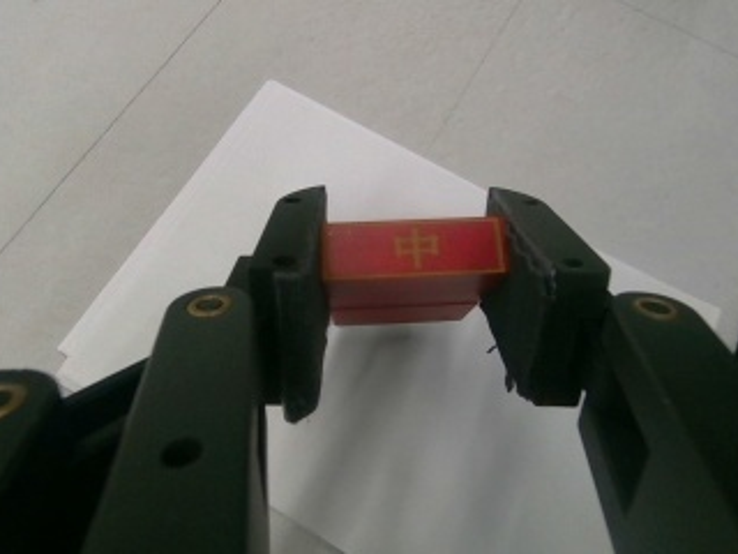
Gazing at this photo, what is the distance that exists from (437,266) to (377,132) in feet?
0.30

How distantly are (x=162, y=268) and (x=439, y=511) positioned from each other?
0.329 ft

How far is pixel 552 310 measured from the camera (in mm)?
79

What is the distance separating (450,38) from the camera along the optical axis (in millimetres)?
175

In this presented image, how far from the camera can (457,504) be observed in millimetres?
127

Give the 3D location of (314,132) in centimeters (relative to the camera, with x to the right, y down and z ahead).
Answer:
(-1.7, -4.6, 16.0)

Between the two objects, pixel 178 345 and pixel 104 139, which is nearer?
pixel 178 345

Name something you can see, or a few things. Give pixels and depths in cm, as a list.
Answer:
- red stamp block (413, 250): 8.3 cm

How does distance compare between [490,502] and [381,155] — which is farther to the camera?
[381,155]

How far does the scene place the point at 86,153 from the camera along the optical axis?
0.16m

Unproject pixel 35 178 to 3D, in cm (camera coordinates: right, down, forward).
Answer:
(-10.2, -3.0, 15.3)

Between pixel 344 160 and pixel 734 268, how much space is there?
125 mm

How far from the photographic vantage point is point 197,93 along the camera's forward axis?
16.4 cm

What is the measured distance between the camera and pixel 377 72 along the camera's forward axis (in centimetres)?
16.9

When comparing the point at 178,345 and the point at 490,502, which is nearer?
the point at 178,345

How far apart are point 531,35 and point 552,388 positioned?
0.14m

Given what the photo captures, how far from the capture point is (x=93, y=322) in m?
0.14

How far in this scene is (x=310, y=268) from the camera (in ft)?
0.27
